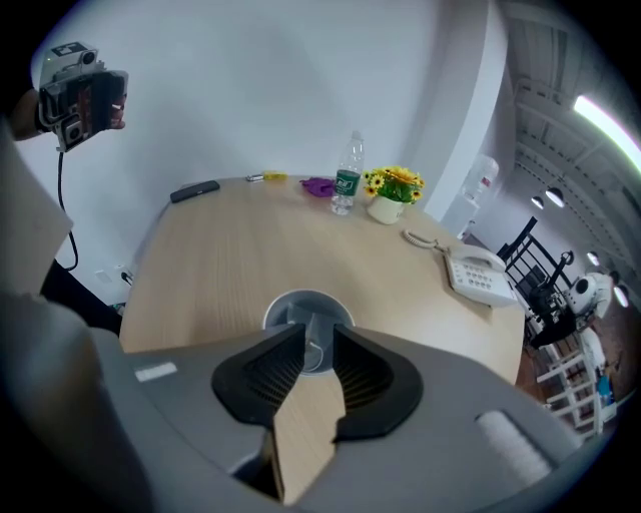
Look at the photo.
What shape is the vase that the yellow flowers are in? The vase is rounded, like a small pot.
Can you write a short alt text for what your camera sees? A gripper's view of a light wooden table holding a water bottle, yellow flowers, a white telephone and a few small items.
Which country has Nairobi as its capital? Nairobi is the capital of Kenya.
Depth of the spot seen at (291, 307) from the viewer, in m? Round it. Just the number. 0.14
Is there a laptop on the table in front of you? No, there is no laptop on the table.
